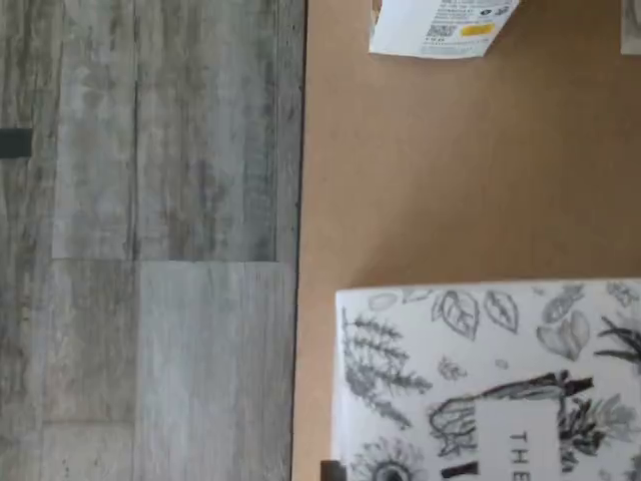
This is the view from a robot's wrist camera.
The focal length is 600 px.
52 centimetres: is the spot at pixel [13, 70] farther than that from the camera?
No
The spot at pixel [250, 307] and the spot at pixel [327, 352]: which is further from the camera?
The spot at pixel [250, 307]
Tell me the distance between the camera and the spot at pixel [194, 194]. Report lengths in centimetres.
About 37.4 centimetres
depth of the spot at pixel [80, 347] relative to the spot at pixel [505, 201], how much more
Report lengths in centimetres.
About 6.2 centimetres
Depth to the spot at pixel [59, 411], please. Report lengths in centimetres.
About 36.1 centimetres
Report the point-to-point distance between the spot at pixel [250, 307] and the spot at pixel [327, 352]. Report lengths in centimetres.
About 8.9 centimetres
